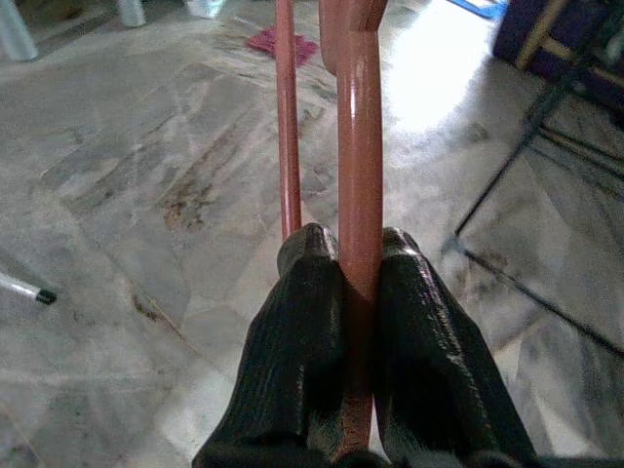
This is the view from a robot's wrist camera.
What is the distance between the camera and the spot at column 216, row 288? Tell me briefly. Around 90.6cm.
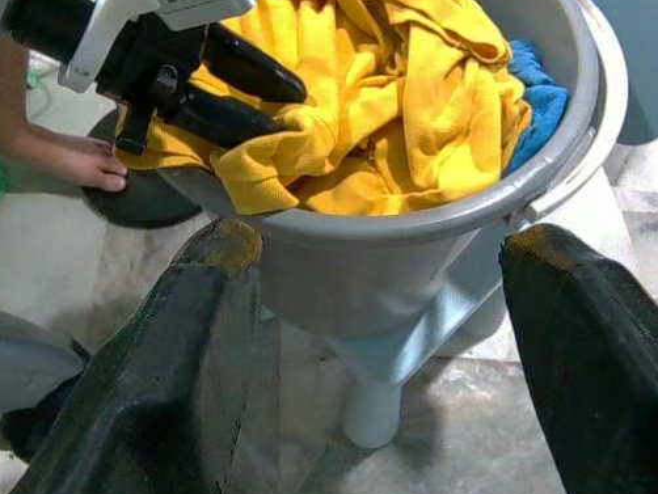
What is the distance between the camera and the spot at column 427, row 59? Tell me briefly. Around 32.1cm.
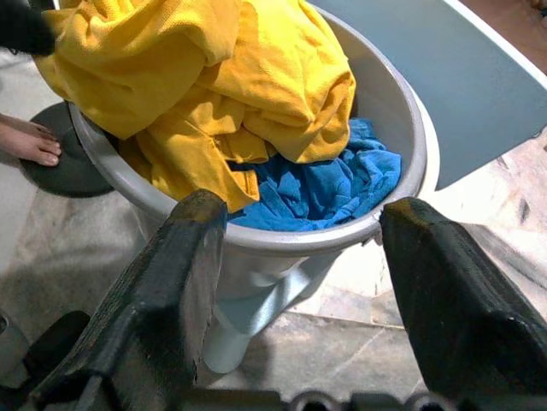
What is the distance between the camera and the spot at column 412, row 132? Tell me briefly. Around 34.4cm.
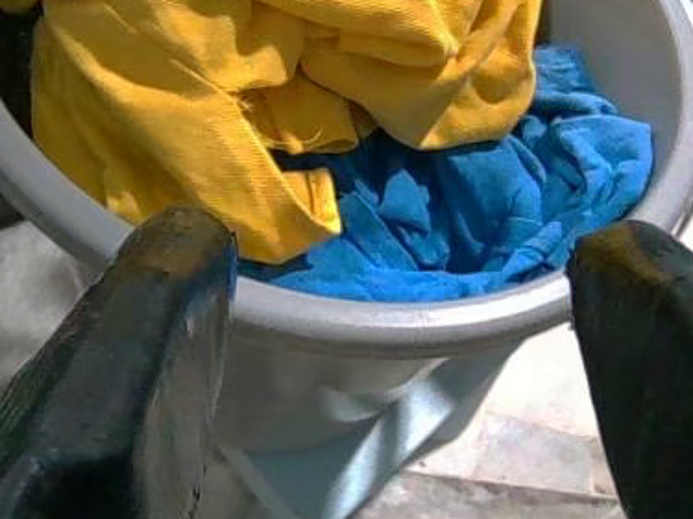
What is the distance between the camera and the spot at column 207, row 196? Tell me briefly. Around 27.4cm.
